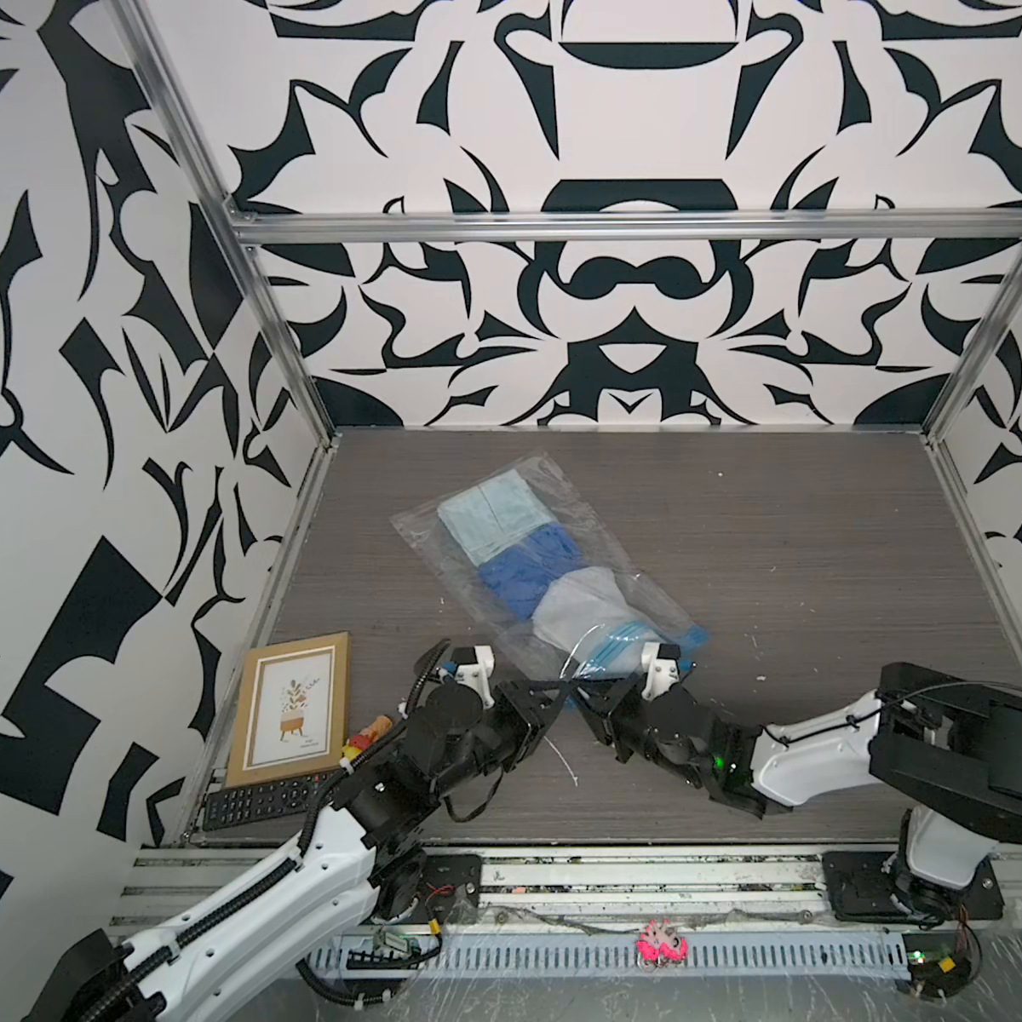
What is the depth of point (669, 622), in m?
0.919
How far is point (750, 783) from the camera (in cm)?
63.0
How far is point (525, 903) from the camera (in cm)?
74.9
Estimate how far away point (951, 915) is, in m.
0.667
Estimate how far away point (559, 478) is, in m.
1.136
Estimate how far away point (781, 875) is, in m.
0.770
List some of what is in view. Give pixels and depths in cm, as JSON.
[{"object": "green circuit board", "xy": [939, 966], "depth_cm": 71.3}, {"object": "pink toy on rail", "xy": [656, 942], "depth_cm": 71.2}]
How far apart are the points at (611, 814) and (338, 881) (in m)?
0.357
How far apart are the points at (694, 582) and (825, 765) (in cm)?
48.1
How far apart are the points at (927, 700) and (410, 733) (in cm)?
45.2
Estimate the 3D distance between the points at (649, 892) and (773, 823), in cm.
17.5
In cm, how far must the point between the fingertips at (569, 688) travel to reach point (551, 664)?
3.8
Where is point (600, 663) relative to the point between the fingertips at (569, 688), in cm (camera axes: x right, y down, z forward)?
4.0, -3.0, 0.9
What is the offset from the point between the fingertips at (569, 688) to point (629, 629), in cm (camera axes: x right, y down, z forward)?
7.7, -7.5, -0.1
